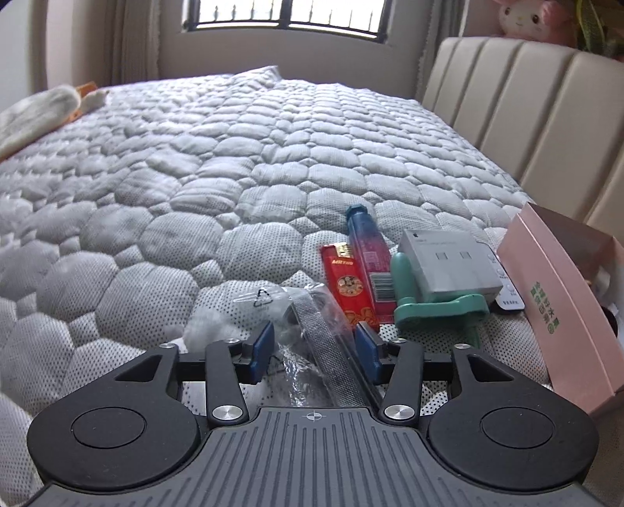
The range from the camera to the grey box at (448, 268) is 20 centimeters.
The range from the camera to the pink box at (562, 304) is 16 centimeters.
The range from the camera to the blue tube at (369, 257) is 22 centimeters.
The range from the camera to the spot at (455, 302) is 18 centimeters.
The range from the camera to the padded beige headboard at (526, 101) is 43 centimeters.
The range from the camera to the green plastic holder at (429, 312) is 18 centimeters.
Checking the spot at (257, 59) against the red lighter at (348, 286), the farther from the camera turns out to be the spot at (257, 59).
